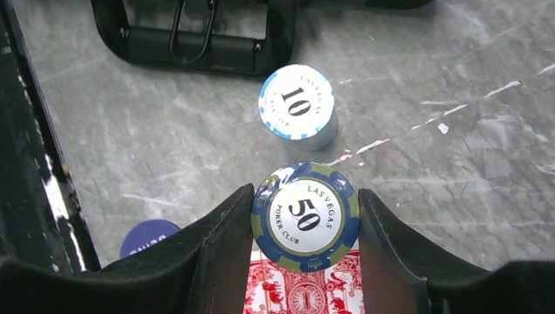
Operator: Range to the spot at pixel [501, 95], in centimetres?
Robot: Around 24.3 centimetres.
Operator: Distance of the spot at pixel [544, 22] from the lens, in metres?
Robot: 0.242 metres from the camera.
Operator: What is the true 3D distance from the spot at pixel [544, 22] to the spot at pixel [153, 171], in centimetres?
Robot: Just about 29.5 centimetres.
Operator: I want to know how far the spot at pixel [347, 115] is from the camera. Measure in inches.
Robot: 10.2 inches from the camera.
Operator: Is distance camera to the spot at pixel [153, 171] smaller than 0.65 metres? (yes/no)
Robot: Yes
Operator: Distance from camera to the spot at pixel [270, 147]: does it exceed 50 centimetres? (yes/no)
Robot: No
